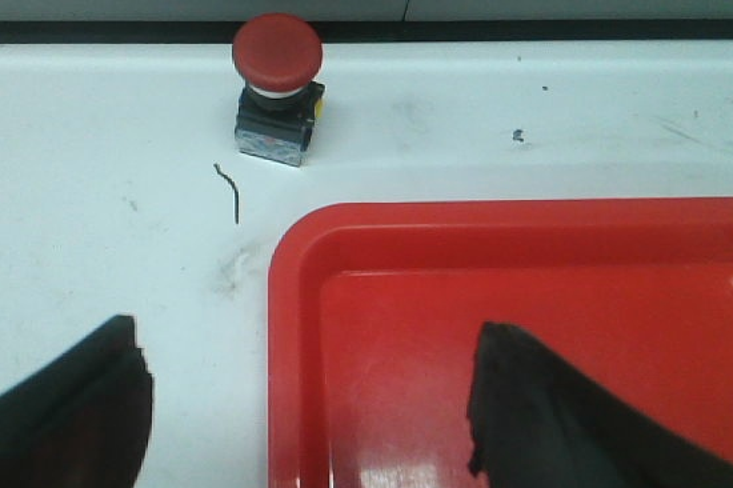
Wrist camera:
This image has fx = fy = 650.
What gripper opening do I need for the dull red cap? Maybe 0.037 metres.
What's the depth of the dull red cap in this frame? It's 0.276 metres away.
